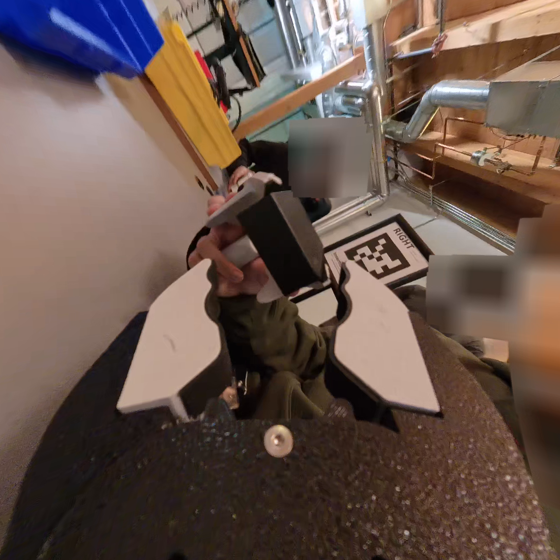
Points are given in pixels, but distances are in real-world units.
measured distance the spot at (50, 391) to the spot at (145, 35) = 18.3 inches
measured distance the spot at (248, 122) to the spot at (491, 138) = 119.7 inches
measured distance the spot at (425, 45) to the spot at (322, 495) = 160.6 inches
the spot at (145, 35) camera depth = 13.2 inches
